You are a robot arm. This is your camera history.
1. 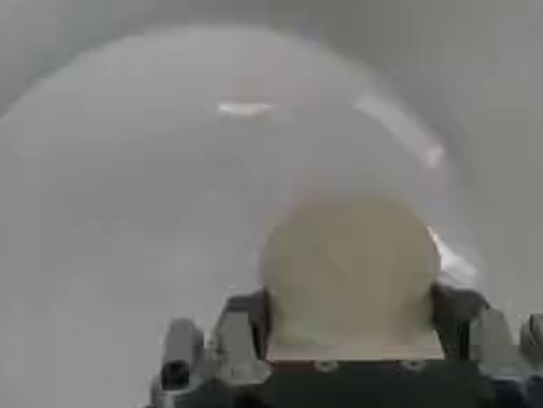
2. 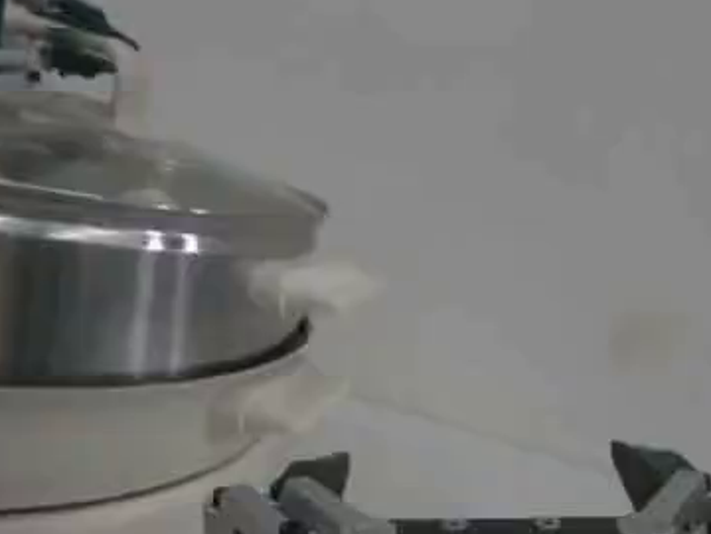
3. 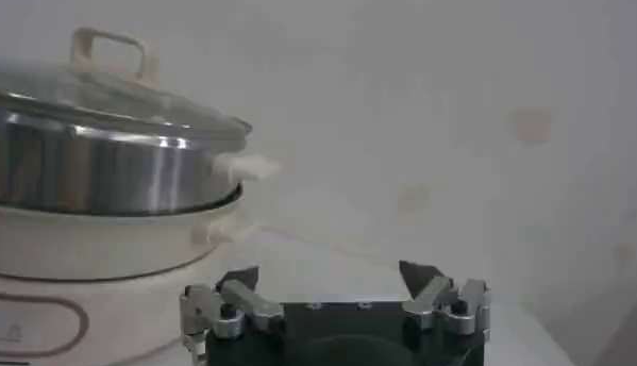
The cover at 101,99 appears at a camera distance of 26.7 cm.
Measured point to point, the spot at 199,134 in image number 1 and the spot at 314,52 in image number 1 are 7.6 cm apart.
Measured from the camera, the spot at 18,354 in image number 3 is 24.8 cm away.
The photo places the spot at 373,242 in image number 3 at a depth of 67.7 cm.
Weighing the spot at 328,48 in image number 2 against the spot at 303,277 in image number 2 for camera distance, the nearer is the spot at 303,277 in image number 2.
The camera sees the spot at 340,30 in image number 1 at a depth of 32.8 cm.
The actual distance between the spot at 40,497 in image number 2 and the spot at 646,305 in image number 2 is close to 52.1 cm.
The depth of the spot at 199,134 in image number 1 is 31.6 cm.
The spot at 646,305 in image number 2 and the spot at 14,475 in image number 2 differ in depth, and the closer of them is the spot at 14,475 in image number 2.
